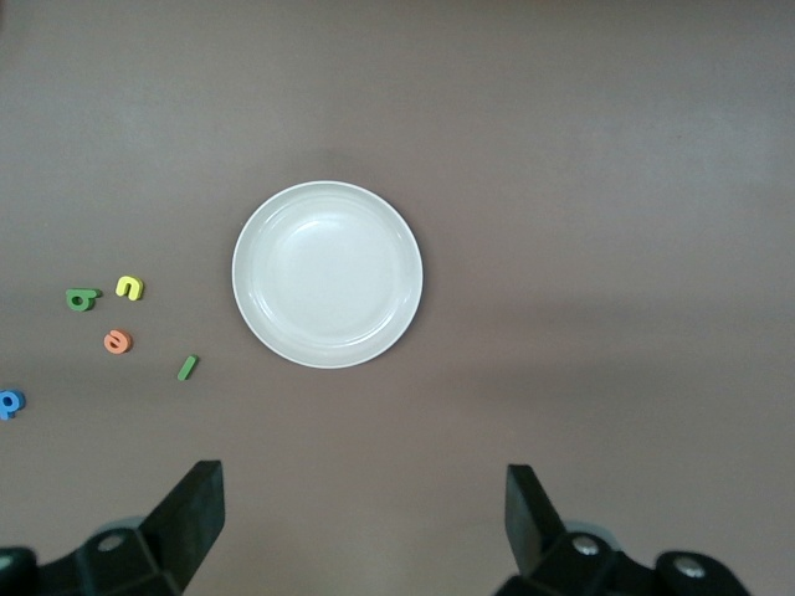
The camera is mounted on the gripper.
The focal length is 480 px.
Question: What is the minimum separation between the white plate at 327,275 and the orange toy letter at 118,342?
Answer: 133 mm

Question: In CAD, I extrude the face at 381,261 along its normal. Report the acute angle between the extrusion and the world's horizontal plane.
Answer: 85 degrees

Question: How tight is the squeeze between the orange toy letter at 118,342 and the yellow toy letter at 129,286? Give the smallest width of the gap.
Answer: 37 mm

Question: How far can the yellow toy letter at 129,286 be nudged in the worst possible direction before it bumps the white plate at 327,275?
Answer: 105 mm

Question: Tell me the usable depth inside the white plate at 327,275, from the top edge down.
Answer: 21 mm

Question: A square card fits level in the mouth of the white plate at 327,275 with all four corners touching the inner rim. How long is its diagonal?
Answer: 187 mm

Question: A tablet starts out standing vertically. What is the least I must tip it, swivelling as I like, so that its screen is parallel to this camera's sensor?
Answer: 79 degrees

